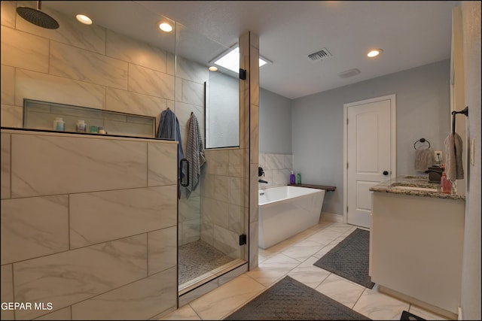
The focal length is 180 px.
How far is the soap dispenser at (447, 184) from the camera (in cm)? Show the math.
Endpoints: (445, 171), (445, 193)
True span ~ 17.3 cm
Span in pixels = 193 - 171 = 22 px
Depth = focal length * true span / span in pixels = 180 * 17.3 / 22 = 141.5 cm
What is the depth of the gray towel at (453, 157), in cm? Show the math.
Endpoints: (452, 132), (454, 181)
True span ~ 32.0 cm
Span in pixels = sqrt((454 - 452)**2 + (181 - 132)**2) = 49 px
Depth = focal length * true span / span in pixels = 180 * 32.0 / 49 = 117.6 cm
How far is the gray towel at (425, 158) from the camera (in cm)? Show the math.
Endpoints: (423, 149), (423, 171)
True span ~ 30.6 cm
Span in pixels = 171 - 149 = 22 px
Depth = focal length * true span / span in pixels = 180 * 30.6 / 22 = 250.4 cm
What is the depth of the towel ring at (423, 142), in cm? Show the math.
Endpoints: (413, 144), (430, 143)
True span ~ 24.1 cm
Span in pixels = sqrt((430 - 413)**2 + (144 - 143)**2) = 17 px
Depth = focal length * true span / span in pixels = 180 * 24.1 / 17 = 255.2 cm
